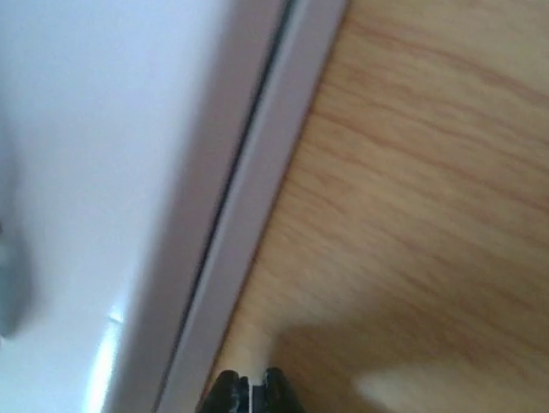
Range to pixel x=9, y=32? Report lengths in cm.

Roughly 8.7 cm

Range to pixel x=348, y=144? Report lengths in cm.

Roughly 8.9 cm

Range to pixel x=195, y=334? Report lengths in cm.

Roughly 8.9 cm

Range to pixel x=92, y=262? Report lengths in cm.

Roughly 7.6 cm

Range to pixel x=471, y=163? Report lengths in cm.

Roughly 7.9 cm

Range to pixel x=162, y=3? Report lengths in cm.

Roughly 6.8 cm

